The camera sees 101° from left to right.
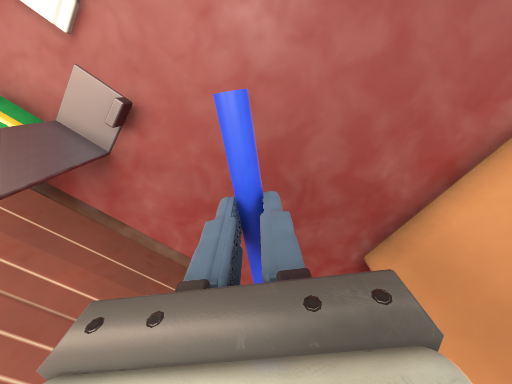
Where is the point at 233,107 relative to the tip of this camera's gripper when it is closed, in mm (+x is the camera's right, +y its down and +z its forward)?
(-9, -59, -38)

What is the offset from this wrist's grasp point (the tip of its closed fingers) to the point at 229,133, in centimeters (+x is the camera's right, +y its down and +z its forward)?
(-1.2, -4.7, -3.2)

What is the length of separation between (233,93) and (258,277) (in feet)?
0.437

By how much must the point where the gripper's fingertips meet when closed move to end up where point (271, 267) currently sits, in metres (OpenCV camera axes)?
(0.009, 0.016, -0.070)

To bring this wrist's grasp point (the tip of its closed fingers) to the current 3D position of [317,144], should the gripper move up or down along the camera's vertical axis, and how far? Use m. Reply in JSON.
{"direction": "up", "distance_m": 0.067}

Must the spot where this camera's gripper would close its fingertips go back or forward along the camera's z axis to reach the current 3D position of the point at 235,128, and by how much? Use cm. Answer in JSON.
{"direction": "back", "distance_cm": 3.4}

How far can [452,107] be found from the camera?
222mm

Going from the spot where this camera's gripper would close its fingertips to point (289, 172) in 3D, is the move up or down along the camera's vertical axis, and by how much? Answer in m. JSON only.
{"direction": "up", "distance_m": 0.037}

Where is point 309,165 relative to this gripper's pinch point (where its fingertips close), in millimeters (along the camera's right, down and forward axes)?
(66, -45, 96)

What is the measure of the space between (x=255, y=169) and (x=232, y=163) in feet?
0.049

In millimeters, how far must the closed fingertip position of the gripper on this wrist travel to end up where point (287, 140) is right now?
117

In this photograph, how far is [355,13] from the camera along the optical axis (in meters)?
0.189

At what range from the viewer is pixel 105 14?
0.622ft

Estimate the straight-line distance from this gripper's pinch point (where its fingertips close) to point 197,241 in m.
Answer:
0.173

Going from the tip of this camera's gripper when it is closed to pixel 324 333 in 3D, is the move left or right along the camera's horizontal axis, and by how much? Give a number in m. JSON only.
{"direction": "right", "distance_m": 0.019}

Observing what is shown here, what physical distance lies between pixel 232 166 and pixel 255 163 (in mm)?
14

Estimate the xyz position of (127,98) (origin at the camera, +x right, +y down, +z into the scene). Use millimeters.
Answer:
(-133, -97, 219)

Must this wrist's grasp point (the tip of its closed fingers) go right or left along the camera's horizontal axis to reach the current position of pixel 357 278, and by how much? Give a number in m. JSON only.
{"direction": "right", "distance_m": 0.032}

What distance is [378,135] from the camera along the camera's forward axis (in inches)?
9.22

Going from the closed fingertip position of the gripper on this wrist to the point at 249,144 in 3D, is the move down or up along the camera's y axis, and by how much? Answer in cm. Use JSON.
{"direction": "up", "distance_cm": 4.2}
